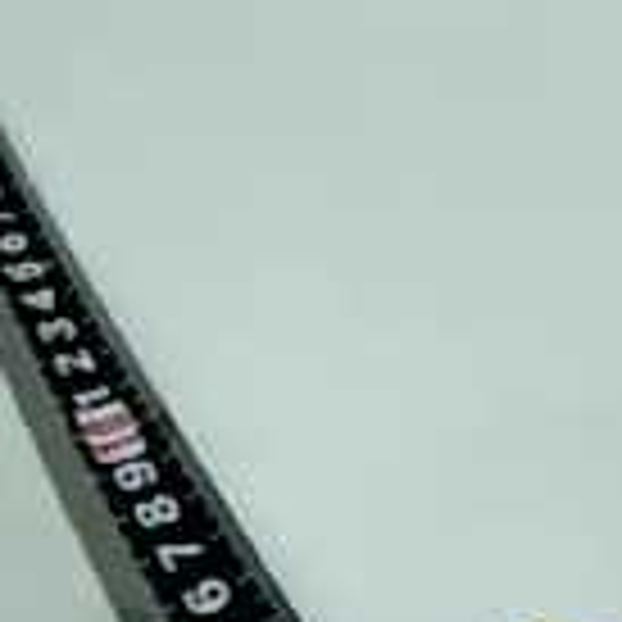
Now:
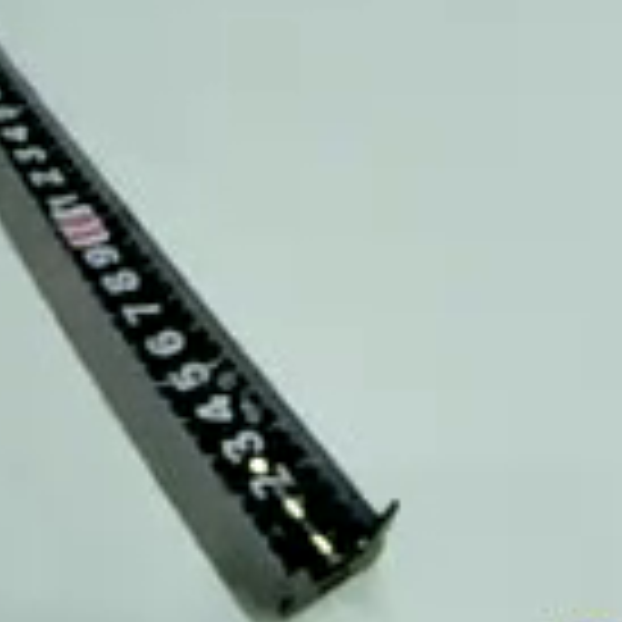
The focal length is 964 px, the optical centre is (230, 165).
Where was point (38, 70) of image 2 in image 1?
[83, 185]
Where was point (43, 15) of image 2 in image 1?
[91, 114]
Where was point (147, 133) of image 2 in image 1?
[206, 270]
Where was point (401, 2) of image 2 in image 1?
[504, 93]
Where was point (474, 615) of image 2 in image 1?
out of view
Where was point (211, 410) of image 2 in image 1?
out of view
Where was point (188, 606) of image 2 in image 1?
out of view
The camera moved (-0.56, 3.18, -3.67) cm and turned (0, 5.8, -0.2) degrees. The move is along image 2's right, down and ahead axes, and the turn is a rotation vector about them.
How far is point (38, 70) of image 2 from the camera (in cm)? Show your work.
In image 1: (83, 185)
Lens distortion: small
With the camera's turn undone = (83, 185) rotated by (0, -5.8, 0.2) degrees = (-19, 185)
Parallax in y = 185 − 70 = 115 px
Pixels from centre = 185 − 165 = 20 px
Depth = (focal length × move down − pixels from centre × move ahead) / parallax = (964 × 3.18 − 20 × (-3.67)) / 115 = (3065.52 − (-73.4)) / 115 = 3138.92 / 115 = 27.3 cm
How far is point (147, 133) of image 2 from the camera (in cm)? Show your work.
In image 1: (206, 270)
Lens distortion: small
With the camera's turn undone = (206, 270) rotated by (0, -5.8, 0.2) degrees = (107, 271)
Parallax in y = 271 − 133 = 138 px
Pixels from centre = 271 − 165 = 106 px
Depth = (focal length × move down − pixels from centre × move ahead) / parallax = (964 × 3.18 − 106 × (-3.67)) / 138 = (3065.52 − (-389.02)) / 138 = 3454.54 / 138 = 25.0 cm
